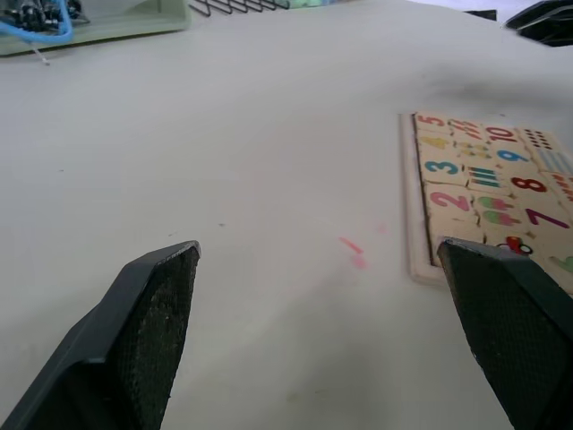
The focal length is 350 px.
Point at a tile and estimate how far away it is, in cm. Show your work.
Pixel: (448, 202)
Edge pixels: (425, 198), (471, 205)
Size in pixels = √((471 - 425)² + (205 - 198)²) = 47 px
Actual size ≈ 2.7 cm
Depth = focal length · actual size / size in pixels = 350 · 2.7 / 47 = 20.1 cm
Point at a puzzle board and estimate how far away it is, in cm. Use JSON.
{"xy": [492, 184], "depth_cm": 22.8}
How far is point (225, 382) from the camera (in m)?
0.123
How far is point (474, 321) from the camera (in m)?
0.083
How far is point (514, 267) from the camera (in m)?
0.071
